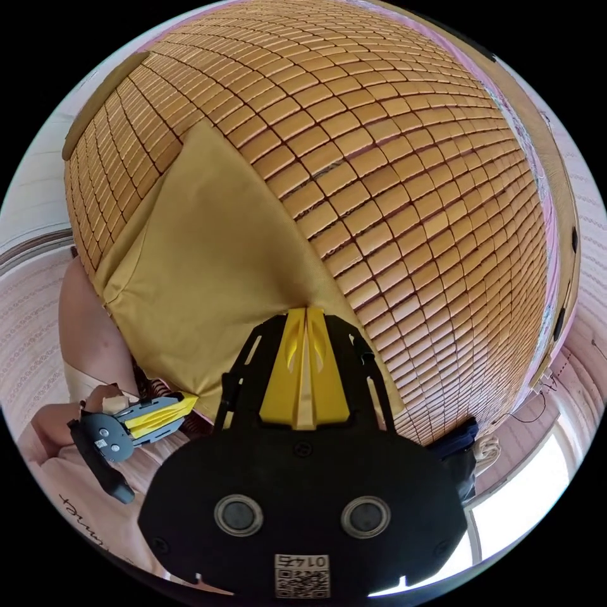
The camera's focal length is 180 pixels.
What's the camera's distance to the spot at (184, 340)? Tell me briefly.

The distance from the camera to the spot at (184, 340) is 6.9 inches.

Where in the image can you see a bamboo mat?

(410, 190)

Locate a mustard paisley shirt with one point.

No mustard paisley shirt in view, so I can't say.

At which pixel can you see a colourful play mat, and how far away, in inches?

I'd need a view that shows the colourful play mat, and this one doesn't.

